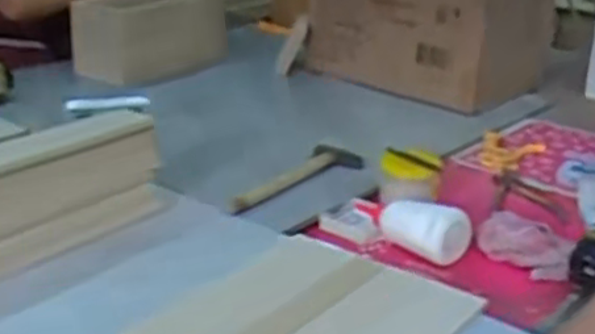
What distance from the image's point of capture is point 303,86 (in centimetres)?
153.5

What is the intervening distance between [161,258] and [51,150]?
160 mm

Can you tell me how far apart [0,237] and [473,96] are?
848 mm

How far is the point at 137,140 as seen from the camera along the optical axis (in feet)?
3.049

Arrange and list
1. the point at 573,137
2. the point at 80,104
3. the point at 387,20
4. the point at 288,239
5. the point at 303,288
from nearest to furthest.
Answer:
1. the point at 303,288
2. the point at 288,239
3. the point at 80,104
4. the point at 573,137
5. the point at 387,20

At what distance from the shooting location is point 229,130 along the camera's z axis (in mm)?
1212

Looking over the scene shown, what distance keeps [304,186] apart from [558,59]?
99.6 cm

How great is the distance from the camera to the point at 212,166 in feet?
3.424

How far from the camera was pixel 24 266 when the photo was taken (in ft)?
2.702

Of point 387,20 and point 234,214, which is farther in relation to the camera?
point 387,20

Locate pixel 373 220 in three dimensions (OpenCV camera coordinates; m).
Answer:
(0.092, 0.065, 0.986)

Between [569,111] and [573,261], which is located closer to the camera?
[573,261]

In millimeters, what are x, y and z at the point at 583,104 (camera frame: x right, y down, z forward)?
(546, -119, 1551)

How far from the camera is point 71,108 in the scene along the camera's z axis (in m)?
1.171

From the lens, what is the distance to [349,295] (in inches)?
31.37

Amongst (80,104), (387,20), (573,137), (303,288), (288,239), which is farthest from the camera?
(387,20)

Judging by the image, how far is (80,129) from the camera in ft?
2.902

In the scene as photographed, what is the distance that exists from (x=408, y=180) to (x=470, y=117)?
0.431 metres

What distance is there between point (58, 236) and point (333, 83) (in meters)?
0.789

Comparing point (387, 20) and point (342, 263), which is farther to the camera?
point (387, 20)

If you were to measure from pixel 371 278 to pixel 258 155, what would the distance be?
35.0 cm

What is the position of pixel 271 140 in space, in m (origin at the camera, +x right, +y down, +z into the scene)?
(-0.038, -0.040, 1.203)

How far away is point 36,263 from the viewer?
83.1 cm
